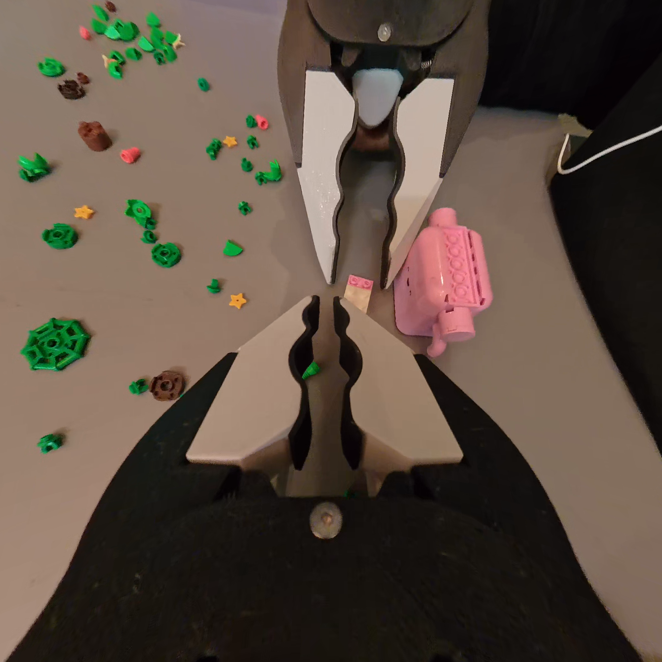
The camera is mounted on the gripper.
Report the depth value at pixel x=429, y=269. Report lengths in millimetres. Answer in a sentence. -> The depth of pixel x=429, y=269 is 136 mm.
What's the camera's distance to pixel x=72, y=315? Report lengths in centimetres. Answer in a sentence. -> The depth of pixel x=72, y=315 is 15.6 cm.
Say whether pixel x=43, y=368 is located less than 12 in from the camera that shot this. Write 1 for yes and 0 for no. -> 1
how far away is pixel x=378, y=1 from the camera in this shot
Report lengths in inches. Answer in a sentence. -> The estimated depth of pixel x=378, y=1 from the camera is 4.7 in.
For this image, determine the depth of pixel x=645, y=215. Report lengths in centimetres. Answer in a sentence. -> Pixel x=645, y=215 is at a depth of 17.5 cm.
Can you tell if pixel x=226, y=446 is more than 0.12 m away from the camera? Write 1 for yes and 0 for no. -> 0
